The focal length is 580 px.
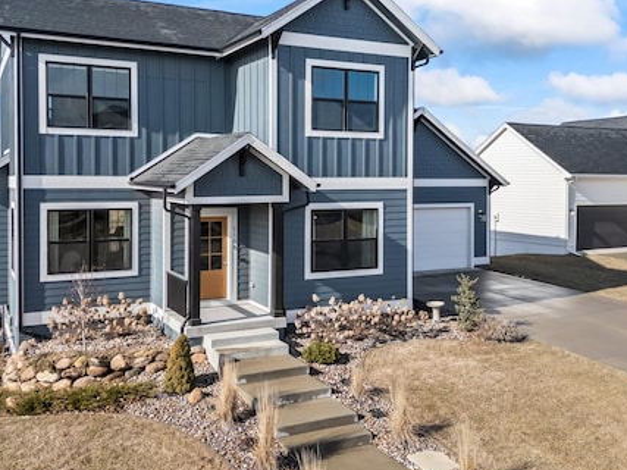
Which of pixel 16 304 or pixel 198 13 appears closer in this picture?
pixel 16 304

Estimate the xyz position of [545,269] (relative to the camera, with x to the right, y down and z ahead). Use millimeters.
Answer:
(8743, 1268, 22412)

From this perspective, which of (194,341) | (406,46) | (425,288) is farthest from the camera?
(425,288)

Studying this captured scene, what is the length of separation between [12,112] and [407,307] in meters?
9.88

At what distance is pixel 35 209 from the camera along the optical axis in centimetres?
1182

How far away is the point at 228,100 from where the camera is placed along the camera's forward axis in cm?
1387

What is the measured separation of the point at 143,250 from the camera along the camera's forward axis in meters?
13.0

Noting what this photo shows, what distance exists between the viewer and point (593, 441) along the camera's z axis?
8067 mm

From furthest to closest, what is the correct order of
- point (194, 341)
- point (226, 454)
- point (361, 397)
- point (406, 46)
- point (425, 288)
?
point (425, 288)
point (406, 46)
point (194, 341)
point (361, 397)
point (226, 454)

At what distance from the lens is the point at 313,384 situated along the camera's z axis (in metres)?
9.43

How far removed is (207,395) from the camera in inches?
362

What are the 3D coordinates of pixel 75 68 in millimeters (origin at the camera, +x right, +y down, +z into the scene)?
(-5068, -3550, 12020)

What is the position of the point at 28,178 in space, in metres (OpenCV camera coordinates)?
(-5.83, -1.16, 11.66)

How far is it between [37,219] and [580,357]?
11179 millimetres

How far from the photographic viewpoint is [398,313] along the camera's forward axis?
523 inches

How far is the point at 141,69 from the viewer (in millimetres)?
12649

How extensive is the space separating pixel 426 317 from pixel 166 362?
22.1ft

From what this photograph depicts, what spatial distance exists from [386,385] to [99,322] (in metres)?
6.31

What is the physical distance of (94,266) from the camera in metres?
12.5

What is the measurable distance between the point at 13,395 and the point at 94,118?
19.5 feet

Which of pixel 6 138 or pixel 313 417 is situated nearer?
pixel 313 417

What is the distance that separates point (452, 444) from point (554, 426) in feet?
5.54

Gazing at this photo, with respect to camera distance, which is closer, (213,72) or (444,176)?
(213,72)
